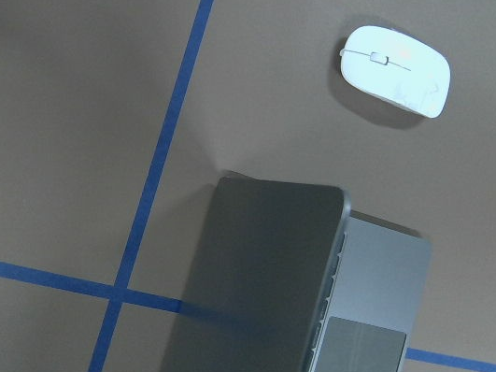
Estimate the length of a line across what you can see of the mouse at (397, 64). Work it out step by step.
True size ≈ 6.0 cm
Edges: (383, 99), (410, 36)
Size in pixels = sqrt((410 - 383)^2 + (99 - 36)^2) = 69 px
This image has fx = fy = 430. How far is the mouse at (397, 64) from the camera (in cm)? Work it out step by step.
Depth = focal length * true size / size in pixels = 430 * 6.0 / 69 = 37.4 cm
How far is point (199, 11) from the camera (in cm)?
33.5
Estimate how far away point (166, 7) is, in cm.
32.9
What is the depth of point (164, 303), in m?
0.329
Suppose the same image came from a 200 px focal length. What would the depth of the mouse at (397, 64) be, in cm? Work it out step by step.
Depth = focal length * true size / size in pixels = 200 * 6.0 / 69 = 17.4 cm
